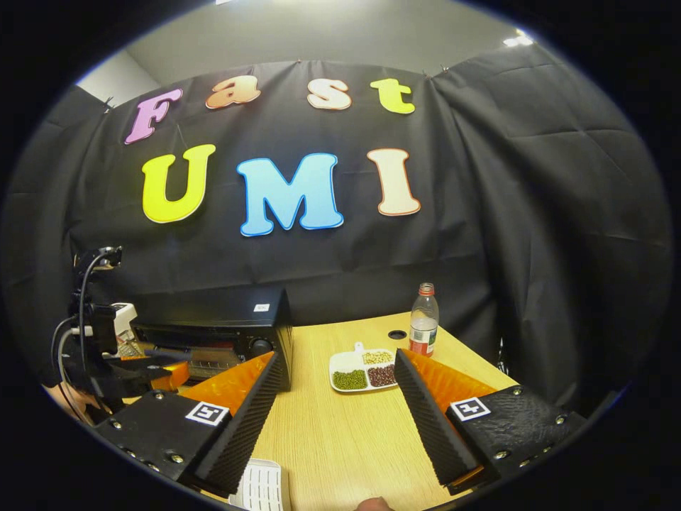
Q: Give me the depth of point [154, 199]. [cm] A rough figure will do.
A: Point [154, 199] sits 61 cm from the camera.
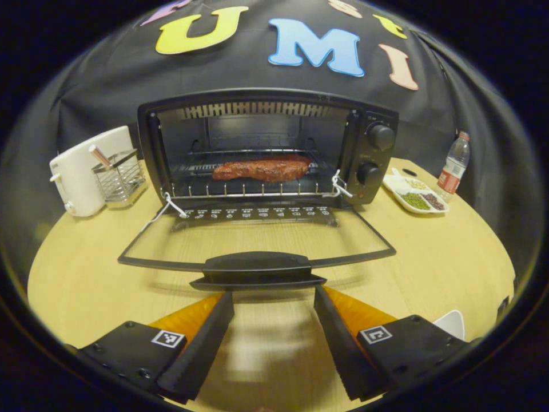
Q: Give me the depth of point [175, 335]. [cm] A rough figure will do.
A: Point [175, 335] sits 6 cm from the camera.
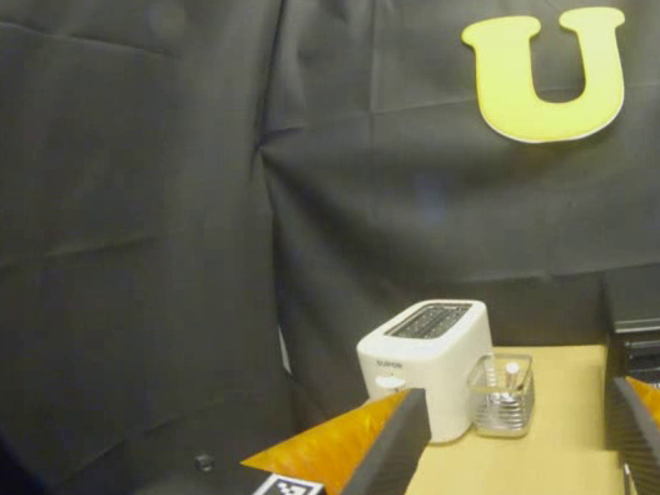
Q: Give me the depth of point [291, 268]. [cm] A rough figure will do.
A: Point [291, 268] sits 95 cm from the camera.
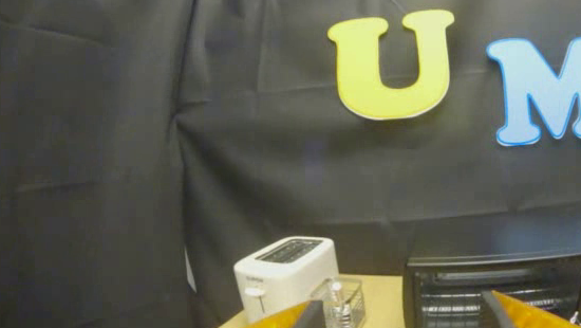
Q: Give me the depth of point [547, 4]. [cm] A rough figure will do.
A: Point [547, 4] sits 65 cm from the camera.
